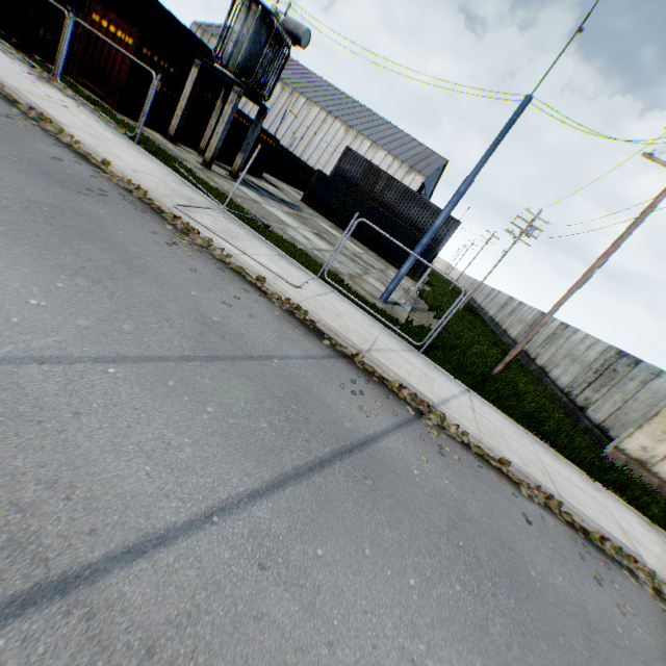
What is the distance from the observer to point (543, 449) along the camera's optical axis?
29.1 ft

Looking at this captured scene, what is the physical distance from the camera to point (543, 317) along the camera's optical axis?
1163 centimetres

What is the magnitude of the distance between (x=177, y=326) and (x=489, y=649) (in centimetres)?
489

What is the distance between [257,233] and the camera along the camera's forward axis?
10.4 meters

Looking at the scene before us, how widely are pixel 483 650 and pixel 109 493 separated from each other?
3550mm

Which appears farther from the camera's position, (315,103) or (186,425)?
(315,103)

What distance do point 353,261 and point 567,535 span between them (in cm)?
1375

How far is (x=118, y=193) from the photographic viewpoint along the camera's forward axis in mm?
7191

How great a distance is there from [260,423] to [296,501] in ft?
3.22

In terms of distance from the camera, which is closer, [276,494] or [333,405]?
[276,494]

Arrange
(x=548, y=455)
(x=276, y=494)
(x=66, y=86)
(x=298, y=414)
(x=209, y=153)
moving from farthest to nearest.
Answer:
1. (x=209, y=153)
2. (x=66, y=86)
3. (x=548, y=455)
4. (x=298, y=414)
5. (x=276, y=494)

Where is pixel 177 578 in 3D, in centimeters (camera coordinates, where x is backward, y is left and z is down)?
(-221, 103, 163)

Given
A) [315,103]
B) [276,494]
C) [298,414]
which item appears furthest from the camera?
[315,103]

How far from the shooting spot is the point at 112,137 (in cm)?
999

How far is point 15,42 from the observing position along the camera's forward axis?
14.1 meters

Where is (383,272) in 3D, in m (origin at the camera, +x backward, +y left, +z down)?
(-20.91, -3.17, -3.82)

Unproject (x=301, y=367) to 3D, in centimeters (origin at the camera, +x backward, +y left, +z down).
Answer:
(-547, 52, 57)

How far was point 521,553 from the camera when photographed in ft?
15.5

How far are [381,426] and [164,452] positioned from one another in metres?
3.39

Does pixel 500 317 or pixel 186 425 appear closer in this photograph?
pixel 186 425

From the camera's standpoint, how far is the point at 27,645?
165cm

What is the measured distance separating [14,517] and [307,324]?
5.52 meters

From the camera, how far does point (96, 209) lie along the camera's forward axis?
5957 millimetres
